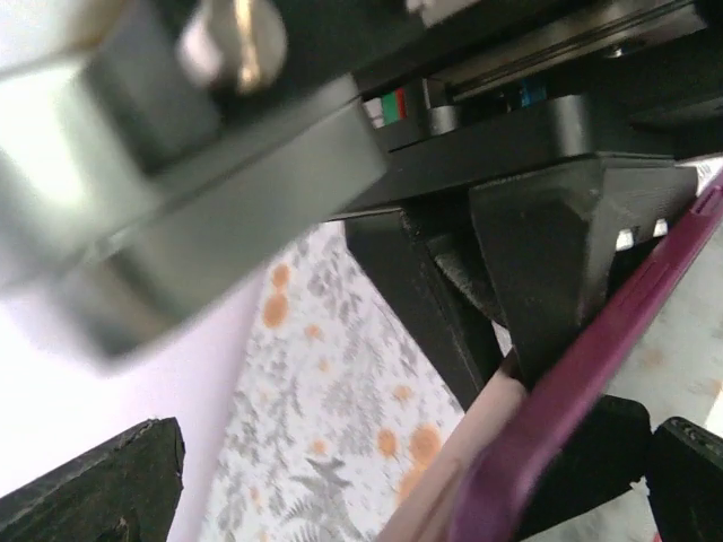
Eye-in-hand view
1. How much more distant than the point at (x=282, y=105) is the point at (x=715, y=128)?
4.7 cm
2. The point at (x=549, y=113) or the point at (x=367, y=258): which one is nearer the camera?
The point at (x=549, y=113)
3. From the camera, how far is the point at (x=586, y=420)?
8.5 cm
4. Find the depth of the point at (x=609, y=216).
7.4 cm
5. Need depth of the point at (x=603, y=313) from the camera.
7.9 cm
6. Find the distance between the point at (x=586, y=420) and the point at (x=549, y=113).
5.5 cm
